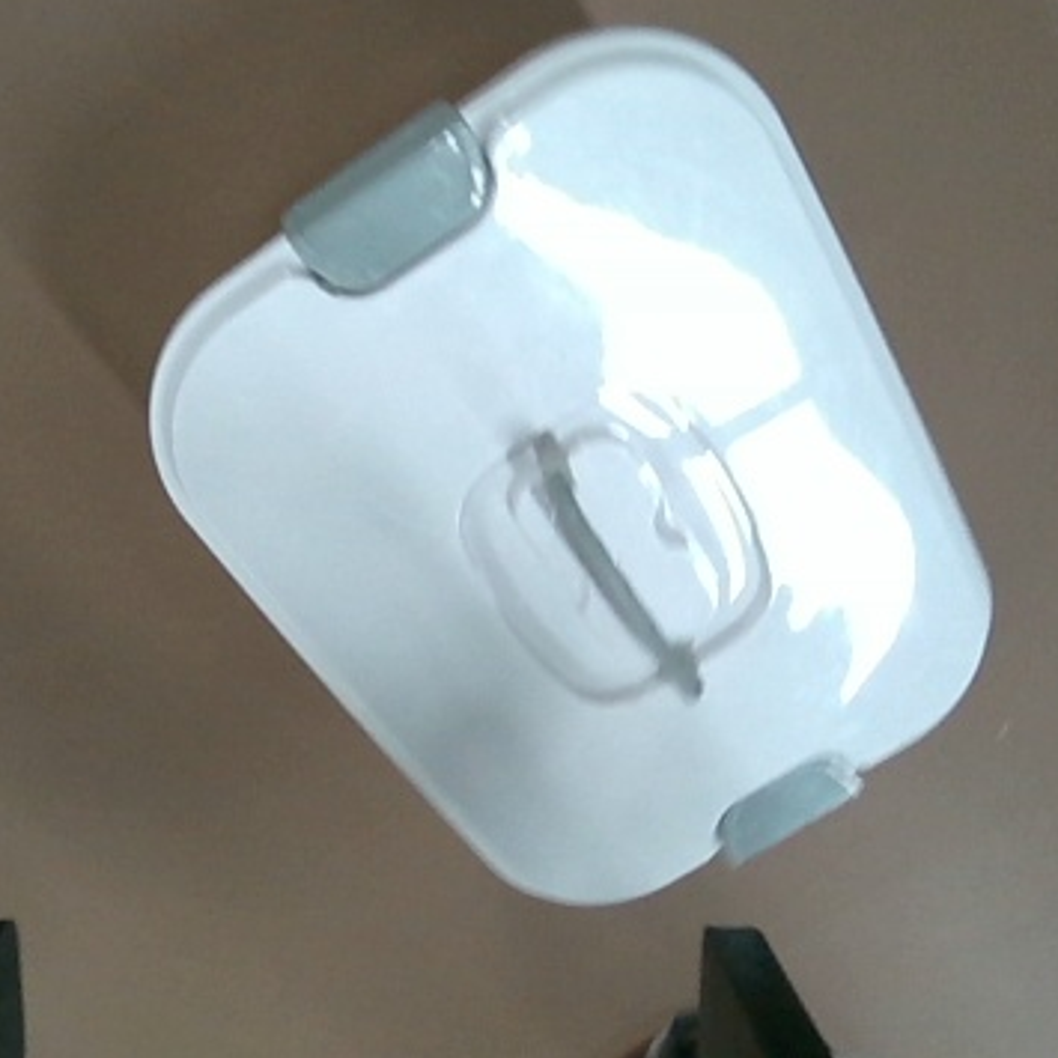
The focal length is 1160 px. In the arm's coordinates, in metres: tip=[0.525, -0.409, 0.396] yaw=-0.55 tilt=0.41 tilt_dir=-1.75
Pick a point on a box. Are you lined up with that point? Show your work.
Box: pixel (338, 511)
Where the gripper would land: (280, 411)
Gap right in the image ≈ 0.018 m
Gap up in the image ≈ -0.038 m
Image right, in the arm's axes = (cos(yaw), sin(yaw)) = (cos(-0.55), sin(-0.55)) = (0.853, -0.523)
Image up, in the arm's axes = (-sin(yaw), cos(yaw)) = (0.523, 0.853)
Move = gap right * image right + gap up * image up = 0.018 * (0.853, -0.523) + (-0.038) * (0.523, 0.853) = (-0.005, -0.042) m
Goal = tip + move = (0.525, -0.409) + (-0.005, -0.042) = (0.520, -0.451) m
Length of the move = sqrt((-0.005)^2 + (-0.042)^2) = 0.042 m
Lined up (within 0.02 m)? 0.042 >= 0.02, so no
